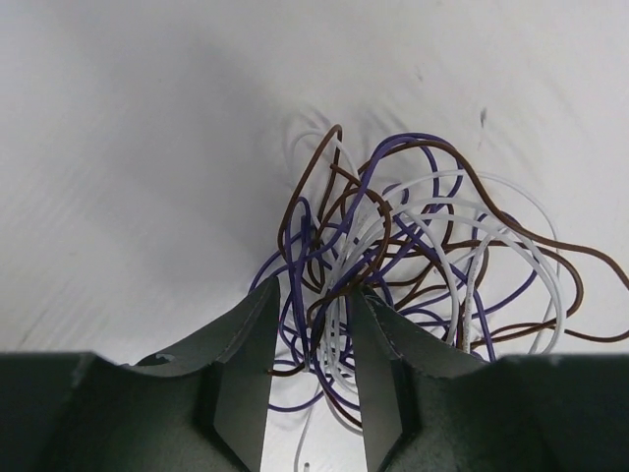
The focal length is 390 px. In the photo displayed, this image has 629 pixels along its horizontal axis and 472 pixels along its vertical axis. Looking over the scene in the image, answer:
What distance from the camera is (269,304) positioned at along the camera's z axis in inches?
5.01

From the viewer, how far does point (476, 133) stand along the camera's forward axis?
0.526 feet

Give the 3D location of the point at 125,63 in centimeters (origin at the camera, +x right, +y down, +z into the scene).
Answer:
(-6.0, -6.2, 12.9)

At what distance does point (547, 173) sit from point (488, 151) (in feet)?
0.113

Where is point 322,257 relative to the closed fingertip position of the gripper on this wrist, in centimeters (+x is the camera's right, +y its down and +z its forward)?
(1.0, -1.3, 0.8)

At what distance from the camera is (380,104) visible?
15.0cm

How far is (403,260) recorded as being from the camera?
16.6 cm

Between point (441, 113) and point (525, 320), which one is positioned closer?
point (441, 113)

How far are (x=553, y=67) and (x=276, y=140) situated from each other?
12.4 centimetres

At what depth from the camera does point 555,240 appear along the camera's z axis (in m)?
0.184

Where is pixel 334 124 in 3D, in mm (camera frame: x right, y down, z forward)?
(12, -47, 148)

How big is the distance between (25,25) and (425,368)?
0.152m

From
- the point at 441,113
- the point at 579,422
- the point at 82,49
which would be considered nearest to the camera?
the point at 579,422

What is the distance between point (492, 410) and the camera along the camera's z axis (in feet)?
0.122

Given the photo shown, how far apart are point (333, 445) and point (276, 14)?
0.641 ft

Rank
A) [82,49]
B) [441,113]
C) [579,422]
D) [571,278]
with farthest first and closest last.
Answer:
[571,278] > [441,113] > [82,49] > [579,422]

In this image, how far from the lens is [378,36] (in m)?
0.142

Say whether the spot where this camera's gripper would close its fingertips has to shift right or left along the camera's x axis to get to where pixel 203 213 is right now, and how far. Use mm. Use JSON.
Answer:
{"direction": "left", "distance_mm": 37}

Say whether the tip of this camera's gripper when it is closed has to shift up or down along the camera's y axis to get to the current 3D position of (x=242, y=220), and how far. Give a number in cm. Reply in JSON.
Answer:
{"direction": "up", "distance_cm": 2.7}

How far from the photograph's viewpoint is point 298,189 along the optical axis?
148 millimetres

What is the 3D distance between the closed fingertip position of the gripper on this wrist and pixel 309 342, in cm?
2.7

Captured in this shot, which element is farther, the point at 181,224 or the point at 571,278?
the point at 571,278

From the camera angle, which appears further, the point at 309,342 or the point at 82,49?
the point at 309,342

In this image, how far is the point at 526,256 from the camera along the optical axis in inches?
6.25

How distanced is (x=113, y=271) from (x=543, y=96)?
0.635 ft

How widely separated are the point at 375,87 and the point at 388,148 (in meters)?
0.025

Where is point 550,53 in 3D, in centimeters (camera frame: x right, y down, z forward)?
(10.5, -8.1, 15.7)
